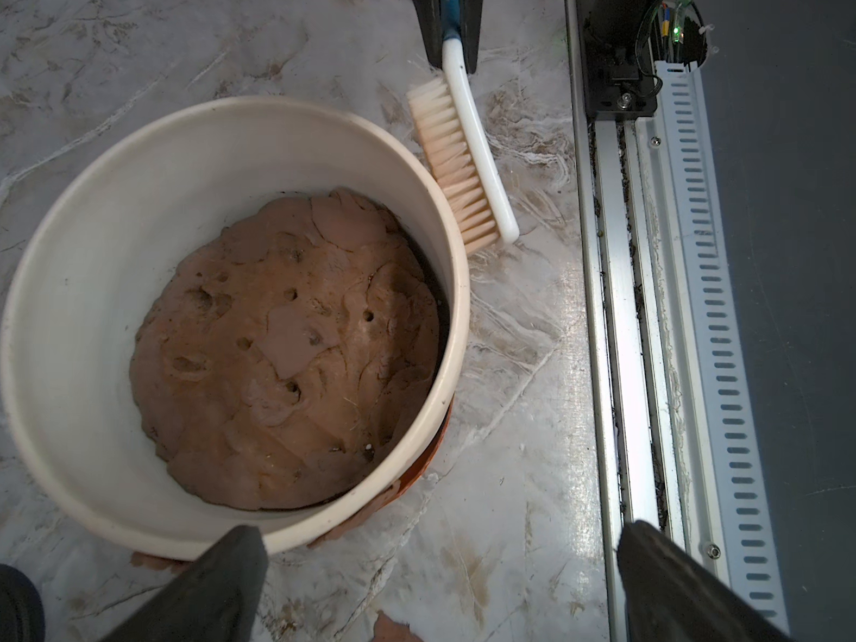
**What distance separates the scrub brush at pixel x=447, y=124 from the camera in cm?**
Roughly 18.3 centimetres

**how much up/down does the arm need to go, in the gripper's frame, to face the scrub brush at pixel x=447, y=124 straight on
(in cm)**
9.4 centimetres up

